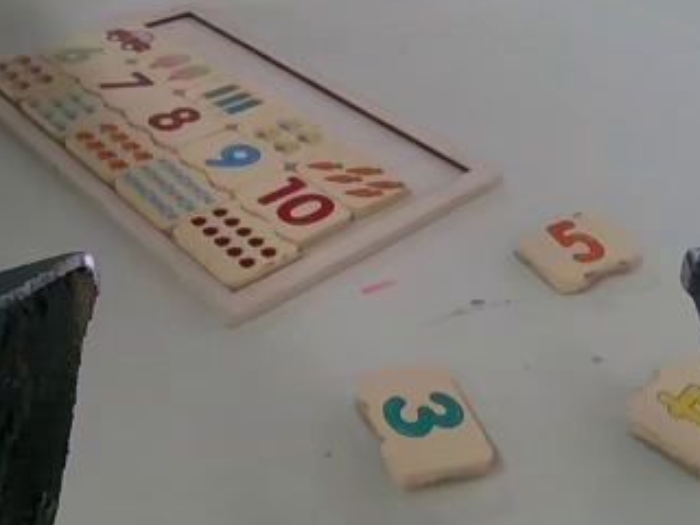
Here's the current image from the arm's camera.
**camera to pixel (289, 22) distance pls
Answer in meters. Round it.**
0.42 m

**What distance separates pixel (64, 274) from the camera (meters)? Round it.**
0.09 m

**Tell which is farther away: pixel (453, 438) or pixel (666, 82).**
pixel (666, 82)

